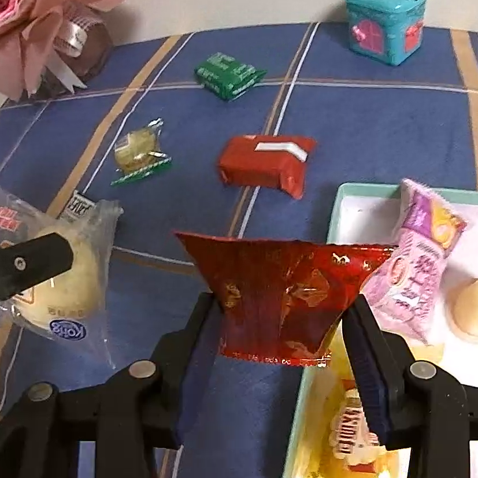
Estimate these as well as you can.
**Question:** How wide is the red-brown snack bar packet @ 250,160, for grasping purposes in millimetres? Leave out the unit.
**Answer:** 47

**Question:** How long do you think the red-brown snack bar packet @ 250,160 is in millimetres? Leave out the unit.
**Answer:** 75

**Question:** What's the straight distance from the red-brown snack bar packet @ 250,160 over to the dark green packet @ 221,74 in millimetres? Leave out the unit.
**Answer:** 144

